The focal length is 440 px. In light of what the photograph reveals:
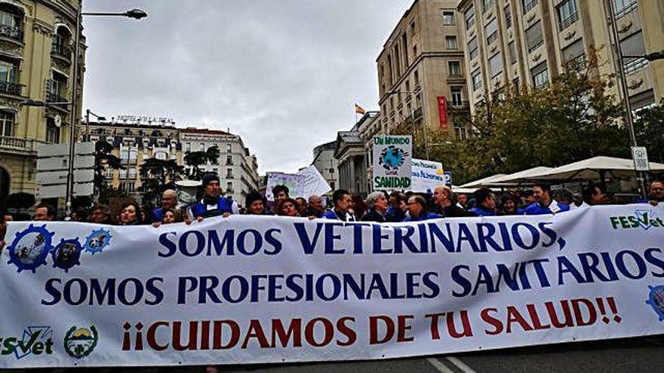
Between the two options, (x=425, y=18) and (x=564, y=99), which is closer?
(x=564, y=99)

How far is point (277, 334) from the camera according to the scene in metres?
4.32

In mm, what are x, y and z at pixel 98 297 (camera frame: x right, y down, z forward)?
(-2310, 1097, 4355)

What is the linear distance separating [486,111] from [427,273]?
29.0m

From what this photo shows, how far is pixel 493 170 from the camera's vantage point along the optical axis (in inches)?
985

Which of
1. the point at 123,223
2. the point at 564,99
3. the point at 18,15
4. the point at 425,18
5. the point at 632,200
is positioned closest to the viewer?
the point at 123,223

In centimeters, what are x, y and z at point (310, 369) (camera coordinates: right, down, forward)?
(-20, 173, 416)

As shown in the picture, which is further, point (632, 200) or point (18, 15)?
point (18, 15)

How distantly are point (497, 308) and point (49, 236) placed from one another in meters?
4.70

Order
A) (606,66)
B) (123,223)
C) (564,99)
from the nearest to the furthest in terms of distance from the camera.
(123,223) → (564,99) → (606,66)

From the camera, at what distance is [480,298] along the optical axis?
4621 mm

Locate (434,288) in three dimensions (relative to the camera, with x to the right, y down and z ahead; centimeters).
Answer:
(107, 108, 462)

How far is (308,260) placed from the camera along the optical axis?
4625 millimetres

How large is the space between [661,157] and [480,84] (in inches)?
1046

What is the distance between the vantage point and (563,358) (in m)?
4.29

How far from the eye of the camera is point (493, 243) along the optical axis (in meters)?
4.89

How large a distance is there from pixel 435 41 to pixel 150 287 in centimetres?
5465

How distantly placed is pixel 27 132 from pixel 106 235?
3340cm

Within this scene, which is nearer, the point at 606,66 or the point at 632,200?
the point at 632,200

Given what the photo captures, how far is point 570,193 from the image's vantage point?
774cm

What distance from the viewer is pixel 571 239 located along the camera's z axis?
499 centimetres

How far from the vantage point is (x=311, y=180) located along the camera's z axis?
11406mm

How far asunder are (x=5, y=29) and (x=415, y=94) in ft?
136
